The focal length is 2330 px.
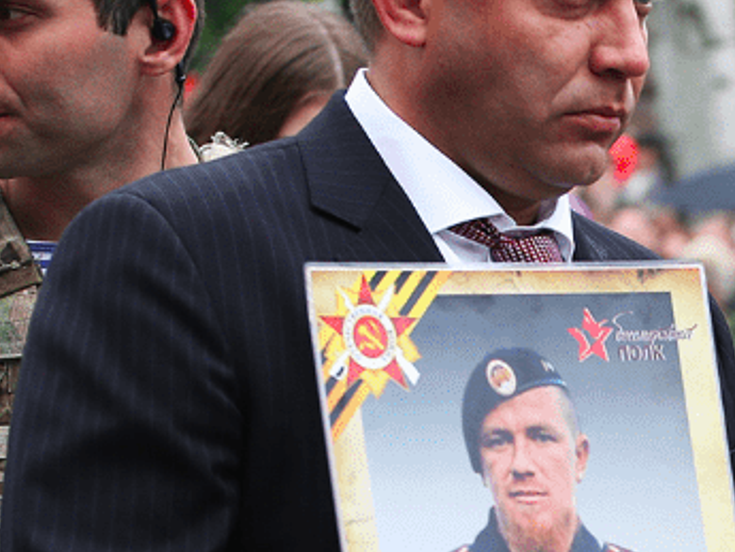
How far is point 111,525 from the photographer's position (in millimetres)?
1999

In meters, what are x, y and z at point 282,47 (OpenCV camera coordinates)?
(-0.16, -0.44, 4.50)

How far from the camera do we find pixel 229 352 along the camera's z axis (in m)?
2.09

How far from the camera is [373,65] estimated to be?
237cm

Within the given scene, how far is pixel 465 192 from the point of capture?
2.25m

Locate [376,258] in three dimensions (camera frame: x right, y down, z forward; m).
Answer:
(0.01, -0.02, 2.20)

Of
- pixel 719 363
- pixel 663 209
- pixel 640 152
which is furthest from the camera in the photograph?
pixel 640 152

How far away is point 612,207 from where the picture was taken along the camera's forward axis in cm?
2329

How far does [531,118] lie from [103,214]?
1.36ft

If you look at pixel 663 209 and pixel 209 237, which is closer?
pixel 209 237

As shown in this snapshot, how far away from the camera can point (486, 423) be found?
196 centimetres

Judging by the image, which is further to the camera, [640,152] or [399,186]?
[640,152]

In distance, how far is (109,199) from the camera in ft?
7.12

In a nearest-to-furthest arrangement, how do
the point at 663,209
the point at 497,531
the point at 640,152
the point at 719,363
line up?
the point at 497,531, the point at 719,363, the point at 663,209, the point at 640,152

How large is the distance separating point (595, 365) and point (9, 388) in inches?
40.4

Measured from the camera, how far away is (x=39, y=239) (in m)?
3.06

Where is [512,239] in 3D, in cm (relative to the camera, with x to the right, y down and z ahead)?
(14, -4, 228)

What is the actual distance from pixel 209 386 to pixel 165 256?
132mm

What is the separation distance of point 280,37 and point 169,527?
2.60 meters

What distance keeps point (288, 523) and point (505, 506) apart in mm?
236

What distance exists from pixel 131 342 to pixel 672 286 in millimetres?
486

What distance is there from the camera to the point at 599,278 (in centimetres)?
205

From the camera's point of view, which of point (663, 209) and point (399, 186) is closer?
point (399, 186)
